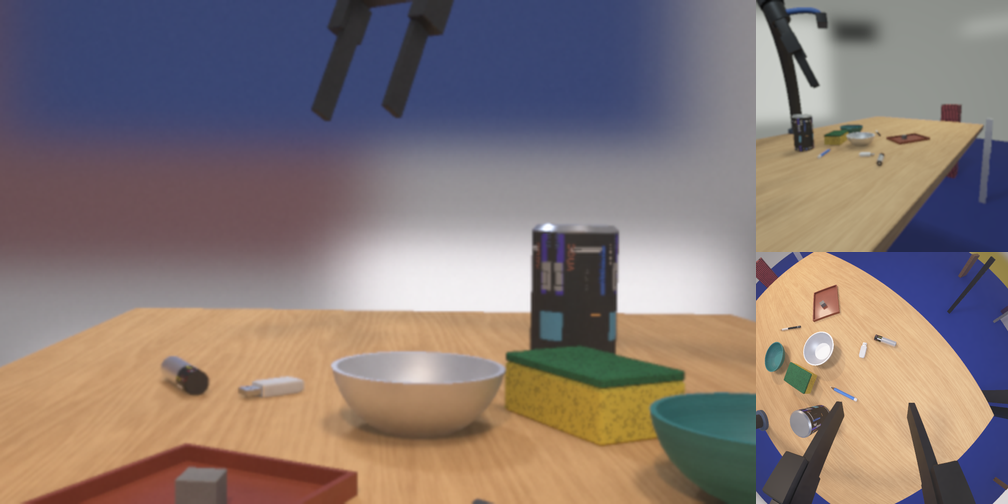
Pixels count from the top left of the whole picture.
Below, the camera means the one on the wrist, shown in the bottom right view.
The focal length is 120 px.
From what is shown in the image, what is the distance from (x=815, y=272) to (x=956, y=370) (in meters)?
0.772

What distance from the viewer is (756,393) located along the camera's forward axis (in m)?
0.347

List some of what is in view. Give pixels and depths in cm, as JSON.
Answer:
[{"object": "bowl", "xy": [818, 348], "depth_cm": 35.8}, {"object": "block", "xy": [822, 303], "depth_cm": 35.7}, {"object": "battery", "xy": [885, 341], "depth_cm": 34.6}, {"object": "can", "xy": [807, 420], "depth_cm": 22.5}, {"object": "sponge", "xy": [800, 378], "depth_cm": 31.4}, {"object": "USB stick", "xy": [863, 350], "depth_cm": 35.1}]

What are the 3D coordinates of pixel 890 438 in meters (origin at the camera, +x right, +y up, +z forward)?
(0.025, -0.178, 0.339)

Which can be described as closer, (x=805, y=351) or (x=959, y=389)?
(x=805, y=351)

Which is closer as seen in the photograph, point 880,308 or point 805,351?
point 805,351

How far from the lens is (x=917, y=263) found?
1452 mm

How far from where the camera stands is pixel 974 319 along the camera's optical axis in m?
1.357

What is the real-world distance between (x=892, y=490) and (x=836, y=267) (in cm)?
97.0

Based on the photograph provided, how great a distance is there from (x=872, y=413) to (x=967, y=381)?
0.328 meters

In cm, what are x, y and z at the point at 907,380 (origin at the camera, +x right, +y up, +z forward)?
(7.3, -0.7, 35.4)

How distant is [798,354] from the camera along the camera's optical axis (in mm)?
361

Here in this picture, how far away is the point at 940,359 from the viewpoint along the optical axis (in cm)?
36.0

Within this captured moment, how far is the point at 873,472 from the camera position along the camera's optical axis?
0.328 m

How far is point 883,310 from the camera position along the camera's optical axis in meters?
0.374

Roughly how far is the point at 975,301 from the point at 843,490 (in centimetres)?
265.2

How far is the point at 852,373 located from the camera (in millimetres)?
355
